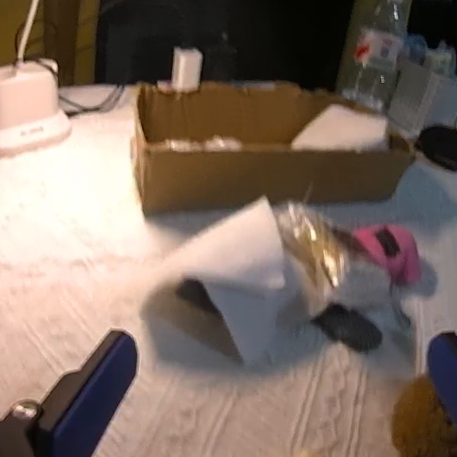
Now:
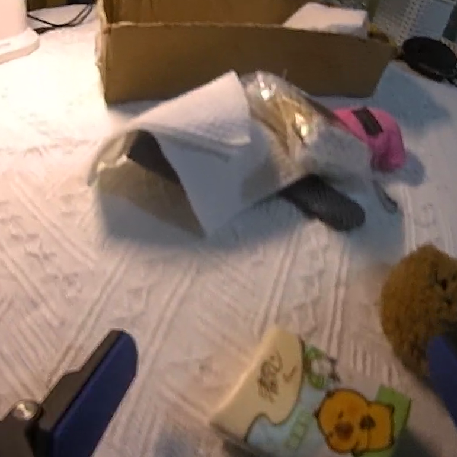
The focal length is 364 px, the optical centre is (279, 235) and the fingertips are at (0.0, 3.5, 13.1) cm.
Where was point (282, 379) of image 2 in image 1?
out of view
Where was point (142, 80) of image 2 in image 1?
[178, 195]
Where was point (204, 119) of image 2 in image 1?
[243, 263]
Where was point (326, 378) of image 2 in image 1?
out of view
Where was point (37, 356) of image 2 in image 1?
out of view
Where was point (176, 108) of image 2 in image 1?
[217, 251]
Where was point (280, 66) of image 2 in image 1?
[306, 180]
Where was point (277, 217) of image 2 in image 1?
[305, 341]
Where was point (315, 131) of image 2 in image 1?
[341, 272]
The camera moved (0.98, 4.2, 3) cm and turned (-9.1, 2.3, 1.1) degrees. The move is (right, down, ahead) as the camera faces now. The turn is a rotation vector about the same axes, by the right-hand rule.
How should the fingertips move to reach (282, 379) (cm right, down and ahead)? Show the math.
Same point in image 1: out of view, so can't triangulate
Depth ≈ 11.9 cm
Right of the camera ≈ 0.1 cm
Down from the camera ≈ 5.0 cm
Offset = (right, down, depth) - fingertips = (0.1, 5.0, 11.9) - (0.0, 3.5, 13.1) = (0.1, 1.5, -1.2) cm
Would closing now pinch that exact spot? maybe
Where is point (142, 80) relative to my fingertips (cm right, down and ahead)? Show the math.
Same point in image 1: (178, 195)
Lens distortion: too large to triangulate
Depth ≈ 24.0 cm
Right of the camera ≈ -10.2 cm
Down from the camera ≈ -11.5 cm
Offset = (right, down, depth) - fingertips = (-10.2, -11.5, 24.0) - (0.0, 3.5, 13.1) = (-10.2, -15.0, 10.9) cm
Would closing now pinch that exact spot? no
